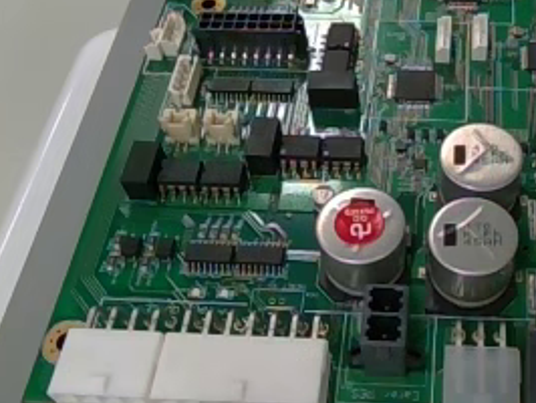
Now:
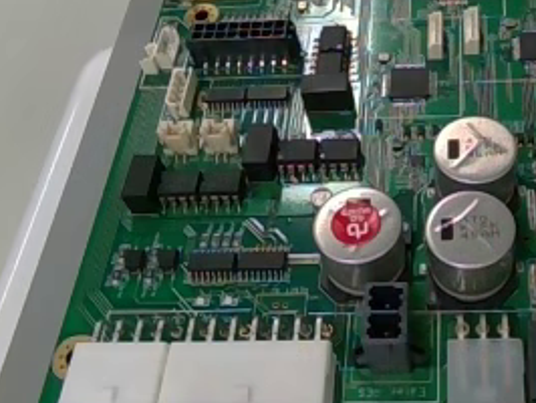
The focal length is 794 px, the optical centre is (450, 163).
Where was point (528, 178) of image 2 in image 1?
[531, 188]
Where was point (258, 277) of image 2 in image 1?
[256, 271]
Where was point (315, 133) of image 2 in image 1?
[319, 130]
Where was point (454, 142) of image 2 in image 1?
[460, 147]
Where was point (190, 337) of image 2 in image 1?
[185, 328]
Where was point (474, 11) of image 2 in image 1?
[483, 17]
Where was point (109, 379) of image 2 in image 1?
[102, 367]
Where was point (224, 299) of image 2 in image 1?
[220, 291]
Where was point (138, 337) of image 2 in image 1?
[132, 325]
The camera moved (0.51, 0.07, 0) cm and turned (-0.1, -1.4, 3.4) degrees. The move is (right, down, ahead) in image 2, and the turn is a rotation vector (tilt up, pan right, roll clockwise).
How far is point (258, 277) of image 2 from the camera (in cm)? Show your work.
In image 1: (256, 271)
Lens distortion: small
Corrected for the turn = (256, 271) rotated by (0.1, 1.4, -3.4) degrees = (283, 280)
Disparity in x = 283 - 258 = 25 px
Pixels from centre = 283 - 450 = -167 px
Depth = (focal length * move right - pixels from centre * move ahead) / disparity = (794 * 0.51 - (-167) * 0) / 25 = (404.94 - 0) / 25 = 404.94 / 25 = 16.2 cm
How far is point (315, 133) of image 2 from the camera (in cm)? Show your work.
In image 1: (319, 130)
Lens distortion: small
Corrected for the turn = (319, 130) rotated by (0.1, 1.4, -3.4) degrees = (337, 136)
Disparity in x = 337 - 315 = 22 px
Pixels from centre = 337 - 450 = -113 px
Depth = (focal length * move right - pixels from centre * move ahead) / disparity = (794 * 0.51 - (-113) * 0) / 22 = (404.94 - 0) / 22 = 404.94 / 22 = 18.4 cm
